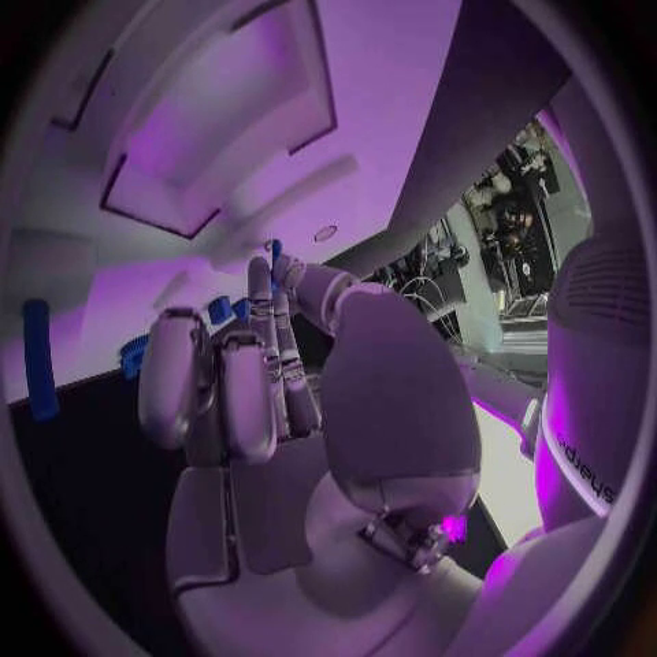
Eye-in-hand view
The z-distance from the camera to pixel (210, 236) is 9.1 cm.
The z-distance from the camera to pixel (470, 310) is 233.5 cm.
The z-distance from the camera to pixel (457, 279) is 126.2 cm.
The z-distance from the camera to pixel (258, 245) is 12.6 cm.
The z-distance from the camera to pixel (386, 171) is 11.8 cm.
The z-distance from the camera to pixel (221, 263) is 12.1 cm.
